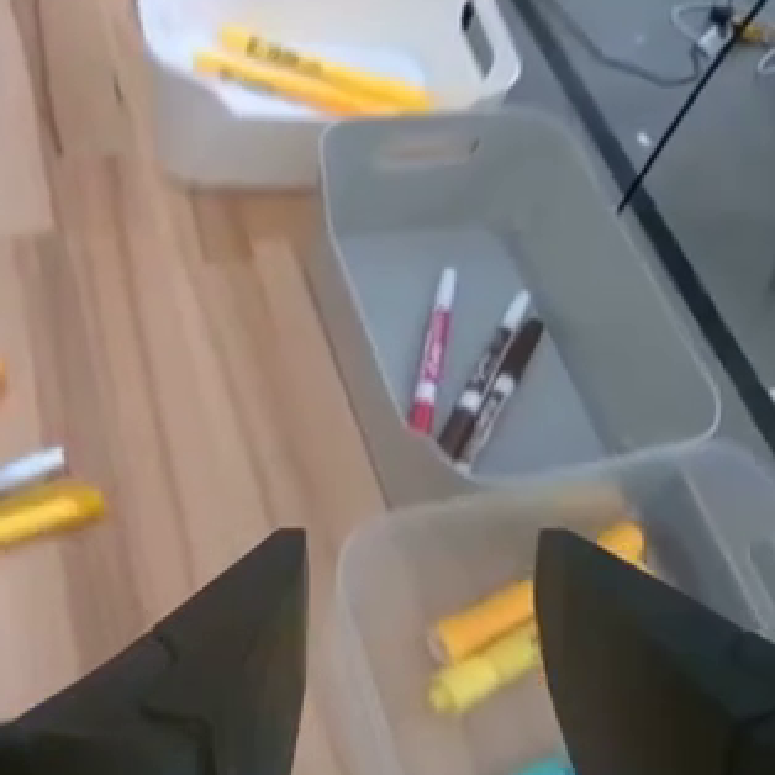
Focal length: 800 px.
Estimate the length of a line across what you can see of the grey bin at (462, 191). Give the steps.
Physical size ≈ 15.4 cm
Opposite edges: (327, 327), (636, 252)
Size in the image = √((636 - 327)² + (327 - 252)²) = 318 px
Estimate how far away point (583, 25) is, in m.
2.139
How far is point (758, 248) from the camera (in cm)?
184.9
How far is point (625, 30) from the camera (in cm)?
217.4
